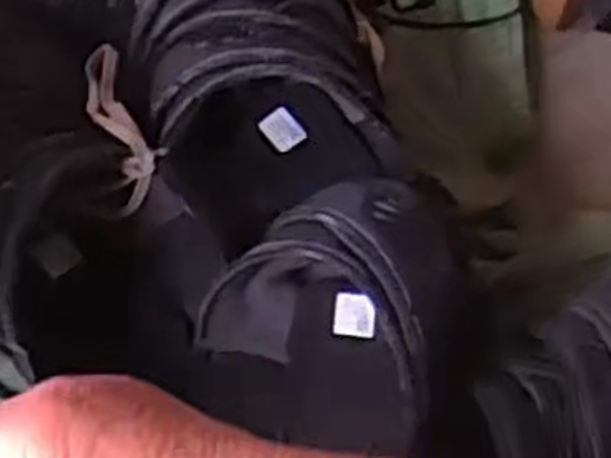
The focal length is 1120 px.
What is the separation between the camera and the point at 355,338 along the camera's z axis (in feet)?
2.455

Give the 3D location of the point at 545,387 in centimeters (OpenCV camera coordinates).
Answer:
(14.4, 9.5, 68.3)

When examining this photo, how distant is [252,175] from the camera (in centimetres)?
81.4

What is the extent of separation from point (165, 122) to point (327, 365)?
0.637 ft

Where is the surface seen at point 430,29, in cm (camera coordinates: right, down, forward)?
(11.4, -18.2, 101.9)

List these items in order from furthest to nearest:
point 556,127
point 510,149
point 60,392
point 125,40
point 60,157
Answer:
1. point 556,127
2. point 510,149
3. point 125,40
4. point 60,157
5. point 60,392

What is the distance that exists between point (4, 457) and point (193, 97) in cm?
46.1

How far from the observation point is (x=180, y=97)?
0.734m

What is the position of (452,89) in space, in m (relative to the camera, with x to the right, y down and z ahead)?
(0.123, -0.117, 0.938)

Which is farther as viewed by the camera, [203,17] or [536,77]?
[536,77]

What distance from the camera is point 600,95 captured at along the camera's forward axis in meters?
0.985

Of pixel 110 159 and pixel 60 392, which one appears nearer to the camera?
pixel 60 392

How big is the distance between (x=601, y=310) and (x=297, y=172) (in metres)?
0.233

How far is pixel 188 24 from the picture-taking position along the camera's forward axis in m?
0.765

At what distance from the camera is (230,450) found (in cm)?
28.5

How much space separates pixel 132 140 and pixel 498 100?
0.339 metres

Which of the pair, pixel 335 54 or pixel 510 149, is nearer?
pixel 335 54

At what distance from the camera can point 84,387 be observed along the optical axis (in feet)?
0.993

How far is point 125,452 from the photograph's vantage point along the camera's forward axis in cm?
28.2

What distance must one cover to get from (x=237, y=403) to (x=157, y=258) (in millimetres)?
118

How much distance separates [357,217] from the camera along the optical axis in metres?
0.684

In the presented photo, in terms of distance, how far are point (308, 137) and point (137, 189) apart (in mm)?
125

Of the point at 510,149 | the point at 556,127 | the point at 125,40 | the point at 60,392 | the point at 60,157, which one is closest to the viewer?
the point at 60,392
